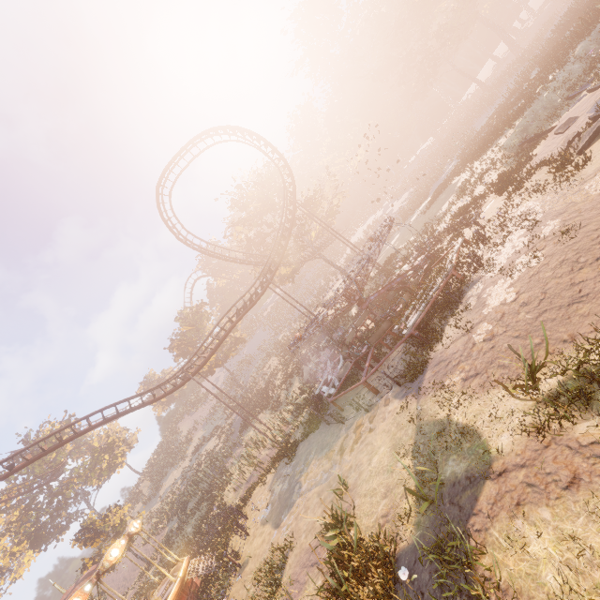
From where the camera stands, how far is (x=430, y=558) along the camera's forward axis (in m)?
5.29

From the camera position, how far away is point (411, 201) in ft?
149

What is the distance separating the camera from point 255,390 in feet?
143

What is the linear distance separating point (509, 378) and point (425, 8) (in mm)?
67088

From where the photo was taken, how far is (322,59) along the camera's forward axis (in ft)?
213

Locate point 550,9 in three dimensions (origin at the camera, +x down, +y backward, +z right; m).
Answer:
(-55.64, -57.53, 48.09)

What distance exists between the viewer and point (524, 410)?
20.7ft

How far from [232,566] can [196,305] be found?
3545 centimetres

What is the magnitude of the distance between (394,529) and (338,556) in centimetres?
155

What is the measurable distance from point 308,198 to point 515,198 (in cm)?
2488

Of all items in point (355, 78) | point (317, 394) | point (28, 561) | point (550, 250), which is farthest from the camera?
point (355, 78)

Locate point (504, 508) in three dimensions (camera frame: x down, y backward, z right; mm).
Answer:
(3536, -5086, 3473)

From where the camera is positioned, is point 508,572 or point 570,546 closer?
point 570,546

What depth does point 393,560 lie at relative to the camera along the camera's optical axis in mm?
6023

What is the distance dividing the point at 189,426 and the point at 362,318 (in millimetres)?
51279

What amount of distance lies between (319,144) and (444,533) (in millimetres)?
70528

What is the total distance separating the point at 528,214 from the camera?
11.4 metres

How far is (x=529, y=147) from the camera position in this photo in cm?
1742

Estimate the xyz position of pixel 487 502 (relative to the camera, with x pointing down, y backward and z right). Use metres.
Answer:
(3.66, -5.41, 3.39)

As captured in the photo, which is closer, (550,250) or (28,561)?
(550,250)

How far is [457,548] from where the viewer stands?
5.33 meters

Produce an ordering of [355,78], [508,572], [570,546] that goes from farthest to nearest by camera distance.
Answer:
[355,78] → [508,572] → [570,546]
